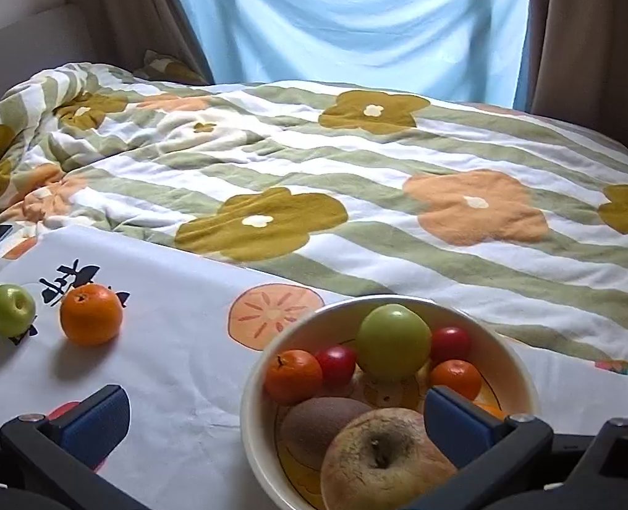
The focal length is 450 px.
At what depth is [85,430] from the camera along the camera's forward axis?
0.307ft

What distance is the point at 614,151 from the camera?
40.70 inches

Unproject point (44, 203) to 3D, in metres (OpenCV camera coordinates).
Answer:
(-0.643, -0.132, 0.969)

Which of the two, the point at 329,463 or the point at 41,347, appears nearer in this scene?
the point at 329,463

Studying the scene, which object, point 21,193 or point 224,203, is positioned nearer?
point 224,203

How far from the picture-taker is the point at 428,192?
0.88 meters

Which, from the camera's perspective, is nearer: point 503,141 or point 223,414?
point 223,414

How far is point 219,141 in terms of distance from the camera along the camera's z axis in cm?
110.4

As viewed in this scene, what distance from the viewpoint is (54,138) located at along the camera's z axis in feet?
3.58

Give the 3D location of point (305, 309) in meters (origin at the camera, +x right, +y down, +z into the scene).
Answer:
(-0.008, 0.047, 0.404)

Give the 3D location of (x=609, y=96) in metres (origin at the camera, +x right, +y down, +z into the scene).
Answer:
(0.908, -0.491, 1.134)

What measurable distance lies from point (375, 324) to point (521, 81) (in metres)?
1.35

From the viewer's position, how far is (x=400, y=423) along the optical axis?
0.22 metres

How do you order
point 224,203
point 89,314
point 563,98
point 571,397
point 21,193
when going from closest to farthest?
point 571,397, point 89,314, point 224,203, point 21,193, point 563,98

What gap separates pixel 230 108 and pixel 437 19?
757 mm

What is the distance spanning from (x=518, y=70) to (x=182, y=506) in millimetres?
1569

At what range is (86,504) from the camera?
0.183ft

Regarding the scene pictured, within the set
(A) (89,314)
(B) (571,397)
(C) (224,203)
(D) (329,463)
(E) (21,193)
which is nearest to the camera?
(D) (329,463)

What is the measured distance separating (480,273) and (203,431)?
0.53m

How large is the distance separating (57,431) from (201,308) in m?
0.33

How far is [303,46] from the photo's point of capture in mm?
1566

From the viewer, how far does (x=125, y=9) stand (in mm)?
1573

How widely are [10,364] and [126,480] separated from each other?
0.603 feet
